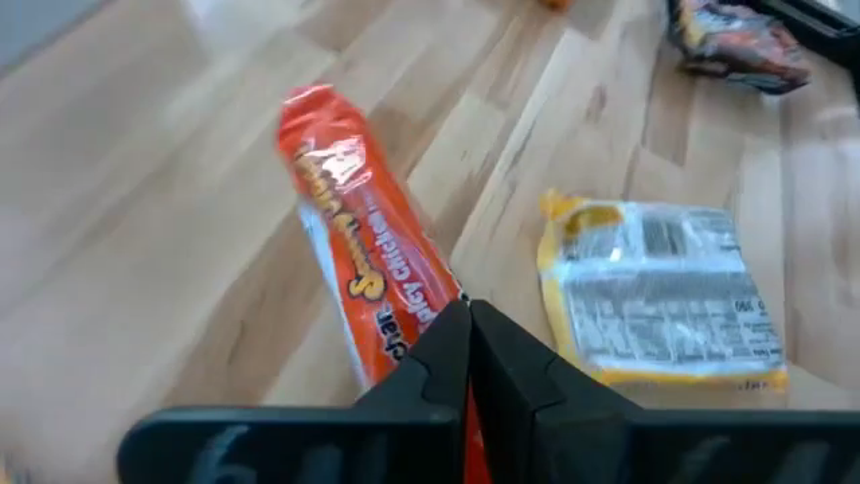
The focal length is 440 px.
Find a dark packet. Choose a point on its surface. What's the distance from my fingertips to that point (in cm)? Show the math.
Where the fingertips would meet: pixel (473, 321), depth: about 11.0 cm
Dark packet: pixel (739, 46), depth: about 38.3 cm
Forward = object depth - fingertip depth = 38.3 - 11.0 = 27.3 cm
Right of the fingertips: about 26.3 cm
Down from the fingertips: about -19.6 cm
Distance = sqrt(forward^2 + right^2 + down^2) = sqrt(27.3^2 + 26.3^2 + (-19.6)^2) = 42.7 cm
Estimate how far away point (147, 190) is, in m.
0.22
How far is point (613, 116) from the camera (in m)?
0.35
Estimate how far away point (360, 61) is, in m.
0.30
